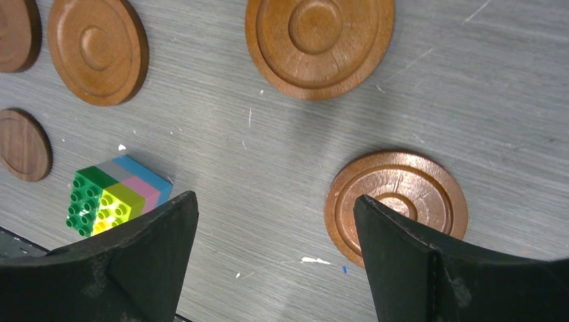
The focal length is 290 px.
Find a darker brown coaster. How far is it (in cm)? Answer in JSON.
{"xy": [319, 39], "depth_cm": 21.8}
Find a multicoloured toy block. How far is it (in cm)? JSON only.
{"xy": [119, 190], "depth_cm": 26.0}
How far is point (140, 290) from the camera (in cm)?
8.9
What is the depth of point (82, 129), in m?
0.317
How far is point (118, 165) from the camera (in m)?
0.289
